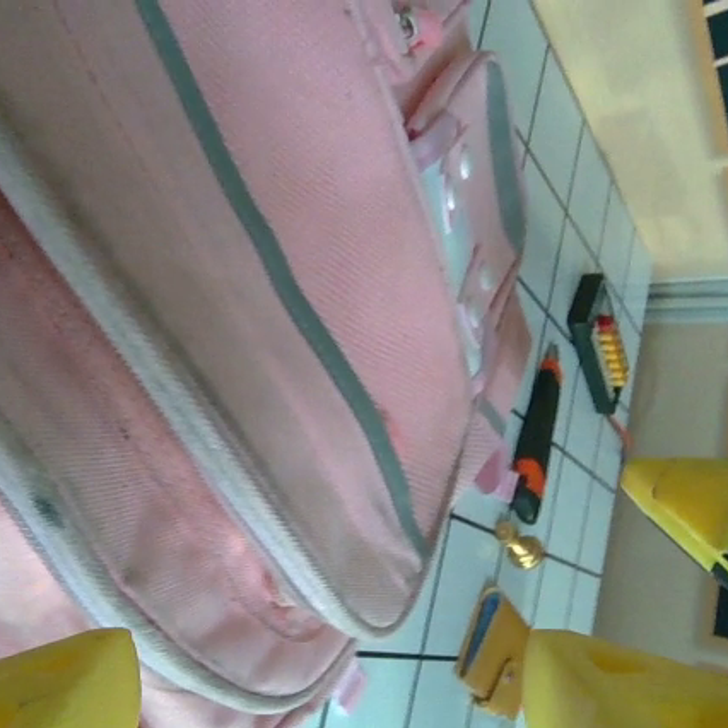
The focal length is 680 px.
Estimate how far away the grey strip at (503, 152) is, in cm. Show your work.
Real size ≈ 10.7 cm
Edges: (490, 62), (518, 255)
Apparent size = √((518 − 490)² + (255 − 62)²) = 195 px
Distance from the camera = focal length × real size / apparent size = 680 × 10.7 / 195 = 37.3 cm
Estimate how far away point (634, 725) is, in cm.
6.5
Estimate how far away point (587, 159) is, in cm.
64.5
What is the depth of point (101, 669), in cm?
8.0
